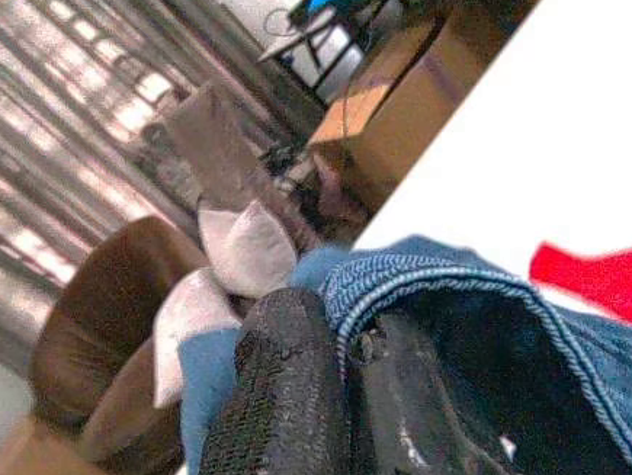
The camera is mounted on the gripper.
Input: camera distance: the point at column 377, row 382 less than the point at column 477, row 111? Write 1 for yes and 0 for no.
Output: 1
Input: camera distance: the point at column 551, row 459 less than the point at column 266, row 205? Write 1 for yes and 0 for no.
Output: 1
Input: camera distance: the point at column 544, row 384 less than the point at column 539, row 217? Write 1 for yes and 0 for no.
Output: 1
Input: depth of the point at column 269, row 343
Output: 2.8 inches
